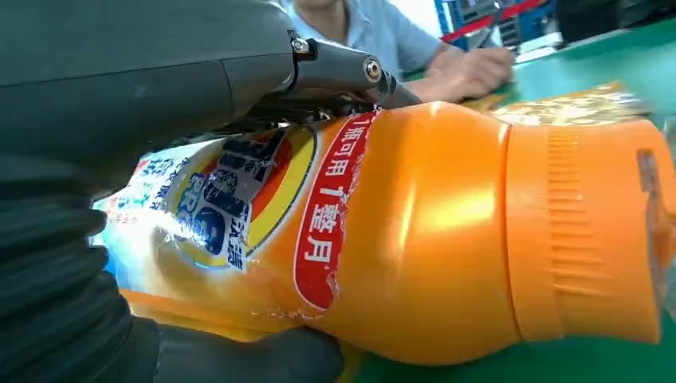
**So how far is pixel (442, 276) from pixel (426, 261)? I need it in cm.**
approximately 0.6 centimetres

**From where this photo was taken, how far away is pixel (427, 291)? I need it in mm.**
approximately 96 millimetres

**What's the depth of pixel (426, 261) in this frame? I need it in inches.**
approximately 3.8 inches

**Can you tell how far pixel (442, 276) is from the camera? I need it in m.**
approximately 0.096 metres

